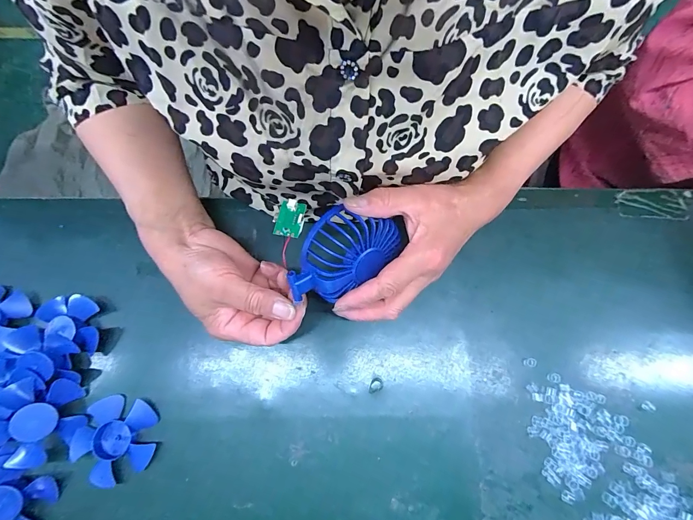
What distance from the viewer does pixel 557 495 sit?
0.300 m

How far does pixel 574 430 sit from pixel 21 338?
508mm

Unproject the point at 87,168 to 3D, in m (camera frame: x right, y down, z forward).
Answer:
(-0.712, -0.252, 0.939)

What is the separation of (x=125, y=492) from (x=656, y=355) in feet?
1.672

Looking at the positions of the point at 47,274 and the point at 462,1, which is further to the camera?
the point at 47,274

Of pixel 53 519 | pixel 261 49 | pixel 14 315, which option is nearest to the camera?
pixel 261 49

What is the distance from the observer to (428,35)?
0.183 metres

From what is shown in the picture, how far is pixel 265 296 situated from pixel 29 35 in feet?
6.197

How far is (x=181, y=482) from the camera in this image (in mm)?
300

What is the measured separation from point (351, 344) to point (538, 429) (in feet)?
0.617

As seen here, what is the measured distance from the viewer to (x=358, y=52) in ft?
0.659

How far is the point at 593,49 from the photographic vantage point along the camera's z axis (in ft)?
0.687

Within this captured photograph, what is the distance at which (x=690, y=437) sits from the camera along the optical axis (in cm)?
31.5

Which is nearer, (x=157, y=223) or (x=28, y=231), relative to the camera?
(x=157, y=223)

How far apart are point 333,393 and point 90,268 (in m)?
0.281

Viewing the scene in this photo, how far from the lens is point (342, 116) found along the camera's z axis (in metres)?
0.222

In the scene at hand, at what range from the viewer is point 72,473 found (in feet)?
0.976

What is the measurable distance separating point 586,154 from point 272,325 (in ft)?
1.734

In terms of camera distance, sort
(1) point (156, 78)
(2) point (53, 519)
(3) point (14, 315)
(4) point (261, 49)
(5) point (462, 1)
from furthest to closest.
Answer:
(3) point (14, 315), (2) point (53, 519), (1) point (156, 78), (4) point (261, 49), (5) point (462, 1)

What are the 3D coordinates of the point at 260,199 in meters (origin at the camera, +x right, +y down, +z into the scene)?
(-0.089, -0.063, 0.356)

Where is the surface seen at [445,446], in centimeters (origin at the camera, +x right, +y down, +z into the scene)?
(9.0, 17.1, 31.3)

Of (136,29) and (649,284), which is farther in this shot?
(649,284)

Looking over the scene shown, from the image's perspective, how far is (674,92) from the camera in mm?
328
